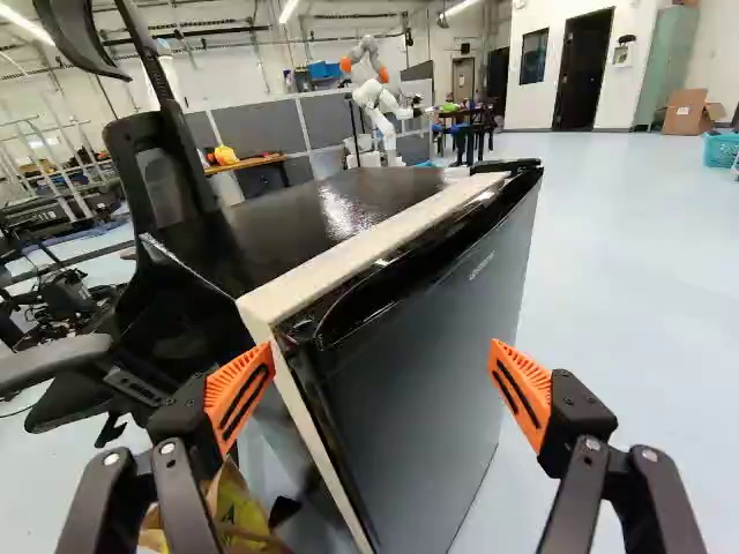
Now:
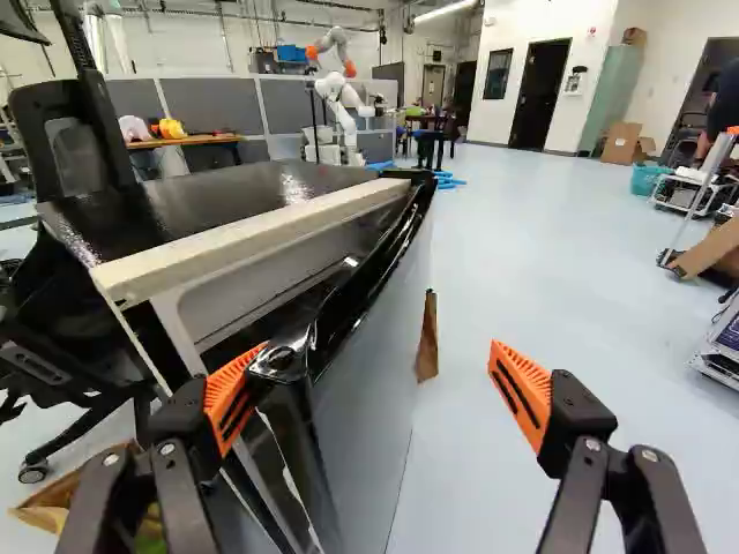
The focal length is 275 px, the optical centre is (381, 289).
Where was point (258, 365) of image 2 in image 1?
moved
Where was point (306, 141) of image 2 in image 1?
[347, 151]
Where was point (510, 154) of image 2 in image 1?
[556, 137]
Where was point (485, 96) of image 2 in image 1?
[522, 81]
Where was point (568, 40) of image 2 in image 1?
[610, 10]
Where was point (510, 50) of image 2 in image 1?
[546, 30]
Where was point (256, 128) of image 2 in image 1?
[300, 145]
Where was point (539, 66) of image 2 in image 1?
[580, 42]
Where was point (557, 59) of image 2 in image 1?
[599, 32]
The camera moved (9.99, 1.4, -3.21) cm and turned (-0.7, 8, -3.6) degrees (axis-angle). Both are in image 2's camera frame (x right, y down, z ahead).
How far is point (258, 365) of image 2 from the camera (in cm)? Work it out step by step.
Match in image 1: it moved, so can't triangulate
Depth ~ 15.5 cm
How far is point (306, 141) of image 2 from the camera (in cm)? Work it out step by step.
Match in image 1: (347, 151)
Lens distortion: small
Without the rotation = (347, 151) rotated by (0.7, -8, 3.6) degrees = (316, 140)
Parallax in x = 316 - 306 = 10 px
Pixels from centre = 316 - 381 = -65 px
Depth = (focal length * move right - pixels from centre * move ahead) / parallax = (275 * 9.99 - (-65) * (-3.21)) / 10 = (2747.25 - 208.65) / 10 = 2538.6 / 10 = 253.9 cm
